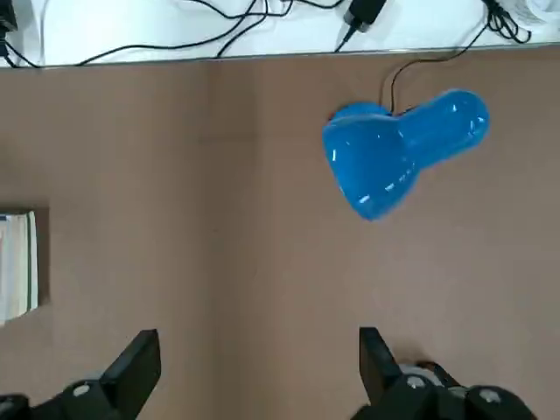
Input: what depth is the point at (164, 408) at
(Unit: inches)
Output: Roughly 23.7 inches.
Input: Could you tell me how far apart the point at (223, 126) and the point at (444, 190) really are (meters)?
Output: It comes to 0.420 meters.
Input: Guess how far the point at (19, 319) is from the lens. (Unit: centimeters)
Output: It's about 58.6 centimeters away.
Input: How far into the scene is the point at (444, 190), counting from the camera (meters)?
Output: Roughly 0.625 meters from the viewpoint.
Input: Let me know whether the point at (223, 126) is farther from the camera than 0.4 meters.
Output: yes
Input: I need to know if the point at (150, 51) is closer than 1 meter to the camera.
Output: yes
